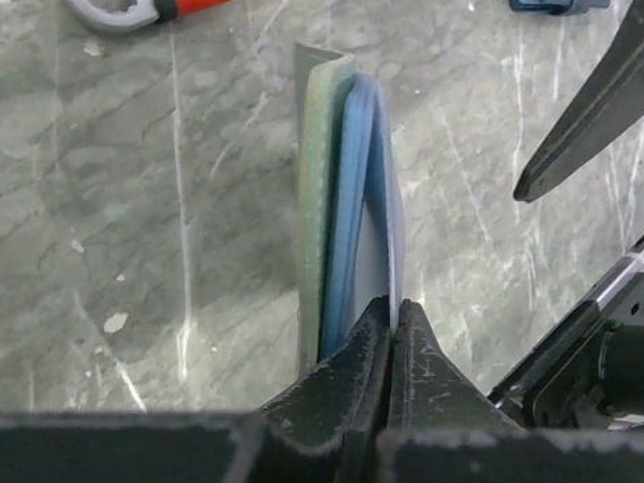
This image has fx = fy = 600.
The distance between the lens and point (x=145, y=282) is 22.7 centimeters.
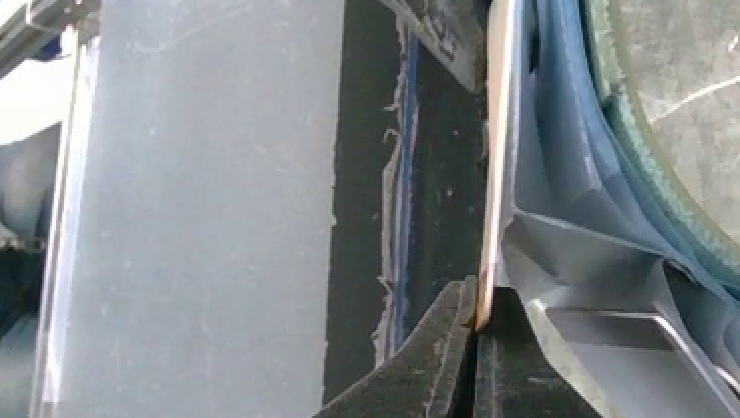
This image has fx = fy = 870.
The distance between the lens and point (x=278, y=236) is 46.0 centimeters.
